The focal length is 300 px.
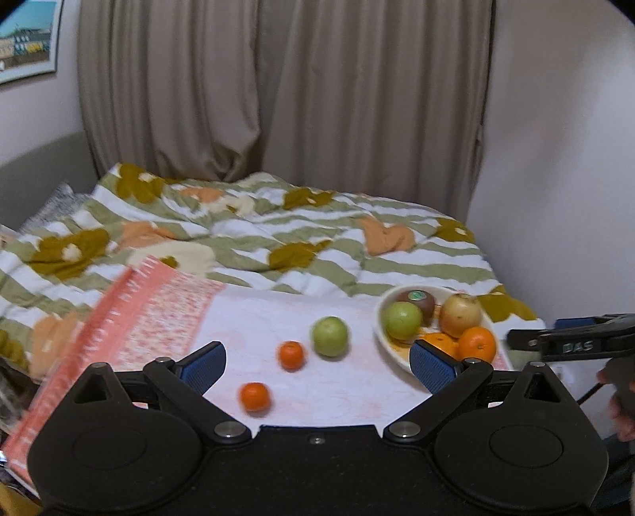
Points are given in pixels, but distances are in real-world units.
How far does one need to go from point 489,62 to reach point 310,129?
1008 mm

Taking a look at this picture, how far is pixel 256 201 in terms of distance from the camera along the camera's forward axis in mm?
1179

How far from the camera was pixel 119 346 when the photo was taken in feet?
1.181

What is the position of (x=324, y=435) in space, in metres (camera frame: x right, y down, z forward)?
(0.001, 0.036, 0.061)

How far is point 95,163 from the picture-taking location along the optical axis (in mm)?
1290

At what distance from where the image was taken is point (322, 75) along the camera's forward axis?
1.173 m

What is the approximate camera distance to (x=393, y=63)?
1.099 meters

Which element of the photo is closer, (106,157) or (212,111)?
(212,111)

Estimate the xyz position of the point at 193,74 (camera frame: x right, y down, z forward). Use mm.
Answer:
(-594, -963, 1075)

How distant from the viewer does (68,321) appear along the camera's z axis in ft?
1.949

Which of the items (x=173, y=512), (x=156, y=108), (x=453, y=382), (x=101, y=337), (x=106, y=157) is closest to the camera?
(x=173, y=512)

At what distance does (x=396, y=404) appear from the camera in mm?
337

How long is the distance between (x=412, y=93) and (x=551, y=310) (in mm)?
1119

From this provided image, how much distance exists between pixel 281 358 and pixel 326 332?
6.6 cm

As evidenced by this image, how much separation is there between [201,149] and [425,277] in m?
1.194

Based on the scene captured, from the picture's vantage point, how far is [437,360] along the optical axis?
0.109 metres

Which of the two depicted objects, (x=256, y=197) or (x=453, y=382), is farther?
(x=256, y=197)

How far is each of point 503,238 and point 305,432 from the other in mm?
1298

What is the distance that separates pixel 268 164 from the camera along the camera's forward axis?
4.702 ft

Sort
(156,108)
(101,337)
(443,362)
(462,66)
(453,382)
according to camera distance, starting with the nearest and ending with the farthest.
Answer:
(453,382) → (443,362) → (101,337) → (462,66) → (156,108)

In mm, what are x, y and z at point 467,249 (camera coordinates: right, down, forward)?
(565, -105, 1022)

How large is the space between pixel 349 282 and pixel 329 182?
872 millimetres

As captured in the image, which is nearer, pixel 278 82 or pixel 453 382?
pixel 453 382
